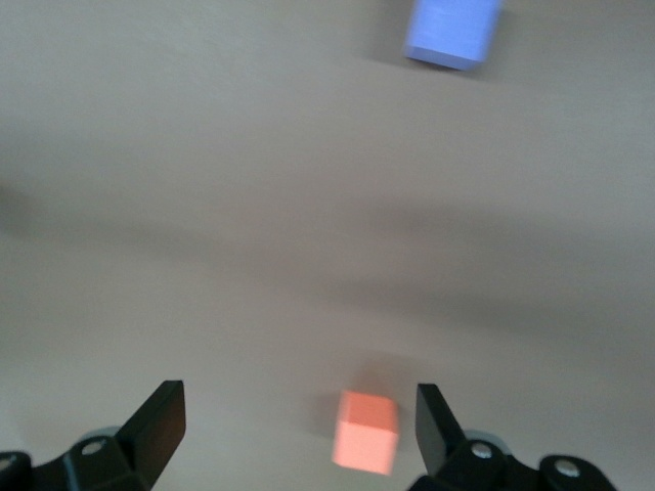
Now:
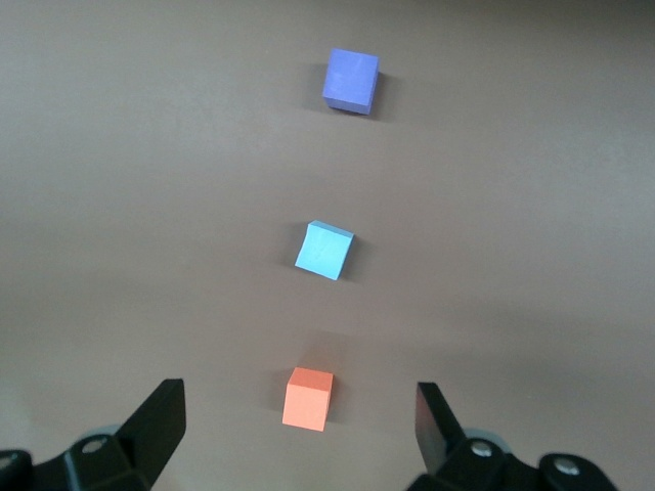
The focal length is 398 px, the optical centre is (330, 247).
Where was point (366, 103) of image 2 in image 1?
[474, 57]
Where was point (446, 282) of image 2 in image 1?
[547, 298]
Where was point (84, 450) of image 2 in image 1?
on the gripper
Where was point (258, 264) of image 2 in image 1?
[301, 272]
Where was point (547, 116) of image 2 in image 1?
out of view
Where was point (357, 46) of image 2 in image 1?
out of view
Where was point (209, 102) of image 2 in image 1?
[229, 48]
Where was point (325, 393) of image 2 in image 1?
[392, 434]
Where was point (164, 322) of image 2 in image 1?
[180, 340]
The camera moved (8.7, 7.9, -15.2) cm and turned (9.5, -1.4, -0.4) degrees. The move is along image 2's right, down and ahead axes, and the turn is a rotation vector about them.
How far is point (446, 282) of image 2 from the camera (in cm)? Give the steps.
Match in image 1: (547, 298)
Lens distortion: small
With the camera's turn undone = (547, 298) rotated by (-9.5, 1.4, 0.4) degrees = (567, 370)
Shift in x = 567 − 446 = 121 px
Pixels from centre = 567 − 330 = 237 px
Depth = (focal length × move right − pixels from centre × move ahead) / shift = (398 × 8.7 − 237 × (-15.2)) / 121 = (3462.6 − (-3602.4)) / 121 = 7065 / 121 = 58.4 cm
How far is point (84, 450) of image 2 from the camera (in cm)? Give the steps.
Match in image 1: it moves with the camera, so can't triangulate
Depth by eye ≈ 10.3 cm
